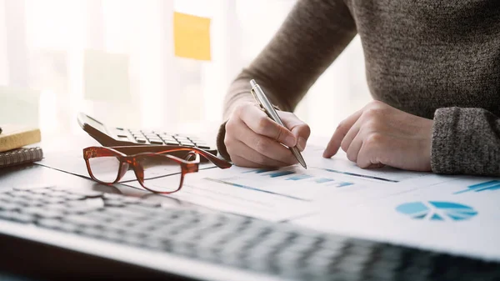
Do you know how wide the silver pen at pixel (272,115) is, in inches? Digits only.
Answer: 0.4
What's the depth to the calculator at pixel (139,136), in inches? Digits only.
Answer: 39.9
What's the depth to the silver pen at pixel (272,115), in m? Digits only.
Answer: 0.954
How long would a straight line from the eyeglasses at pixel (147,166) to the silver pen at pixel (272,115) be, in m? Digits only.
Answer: 0.177
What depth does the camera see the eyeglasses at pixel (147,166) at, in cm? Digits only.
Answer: 89.5
